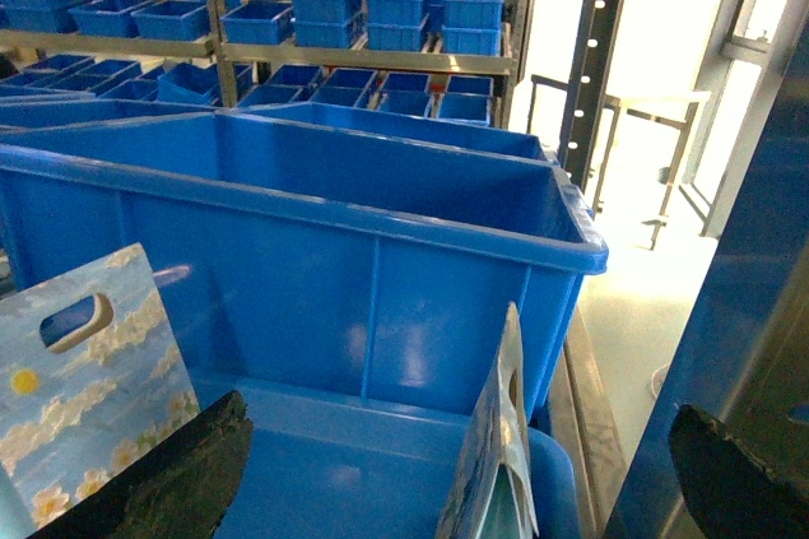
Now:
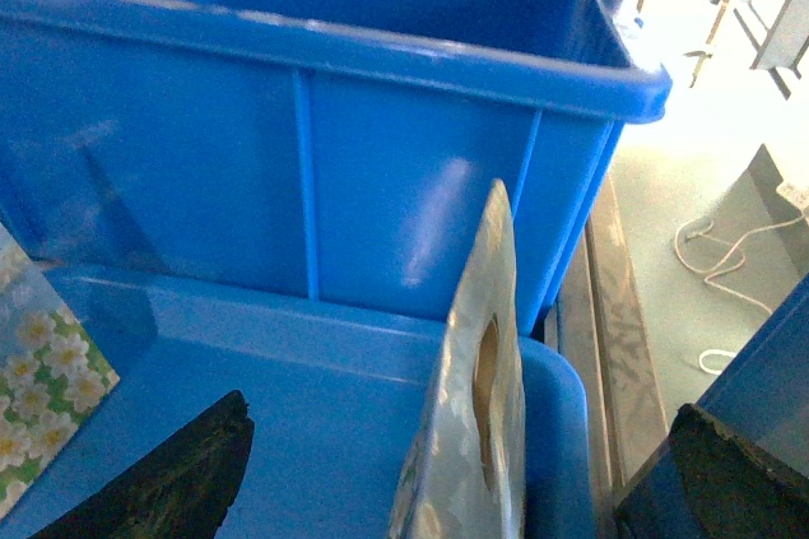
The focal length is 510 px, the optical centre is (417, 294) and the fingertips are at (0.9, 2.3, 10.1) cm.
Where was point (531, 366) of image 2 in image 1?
[530, 446]
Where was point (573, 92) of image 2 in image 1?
[550, 255]
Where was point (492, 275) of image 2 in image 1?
[513, 349]
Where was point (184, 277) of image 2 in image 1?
[258, 378]
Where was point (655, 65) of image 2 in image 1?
[602, 239]
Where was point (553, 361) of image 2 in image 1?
[547, 441]
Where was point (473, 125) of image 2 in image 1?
[487, 273]
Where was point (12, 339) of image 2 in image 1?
[163, 410]
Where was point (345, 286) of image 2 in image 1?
[388, 387]
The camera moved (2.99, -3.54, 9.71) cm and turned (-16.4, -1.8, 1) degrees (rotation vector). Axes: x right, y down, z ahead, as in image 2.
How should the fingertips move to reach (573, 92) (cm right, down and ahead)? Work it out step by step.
In image 1: (550, 255)
Lens distortion: small
Corrected for the turn = (550, 255) rotated by (16.4, 1.8, -1) degrees = (575, 97)
Disparity in y = 97 - 92 = 5 px, too small to triangulate
Depth ~ 18.2 cm
Right of the camera = (x - centre x) * depth / focal length = (573 - 417) * 18.2 / 510 = 5.6 cm
Down from the camera = (y - centre y) * depth / focal length = (92 - 294) * 18.2 / 510 = -7.2 cm
From the fingertips = (right, down, depth) - fingertips = (5.6, -7.2, 18.2) - (0.9, 2.3, 10.1) = (4.7, -9.5, 8.1) cm
Would closing now pinch that exact spot? no
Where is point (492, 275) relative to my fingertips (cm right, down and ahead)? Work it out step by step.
In image 1: (513, 349)
Lens distortion: small
Corrected for the turn = (513, 349) rotated by (16.4, 1.8, -1) degrees = (531, 200)
Disparity in y = 200 - 275 = -75 px
Pixels from centre = 200 - 294 = -94 px
Depth = (focal length * move down - pixels from centre * move ahead) / disparity = (510 * (-3.54) - (-94) * 9.71) / (-75) = (-1805.4 - (-912.74)) / (-75) = -892.66 / (-75) = 11.9 cm
Right of the camera = (x - centre x) * depth / focal length = (492 - 417) * 11.9 / 510 = 1.8 cm
Down from the camera = (y - centre y) * depth / focal length = (275 - 294) * 11.9 / 510 = -0.4 cm
From the fingertips = (right, down, depth) - fingertips = (1.8, -0.4, 11.9) - (0.9, 2.3, 10.1) = (0.9, -2.7, 1.8) cm
Would closing now pinch that exact spot? no
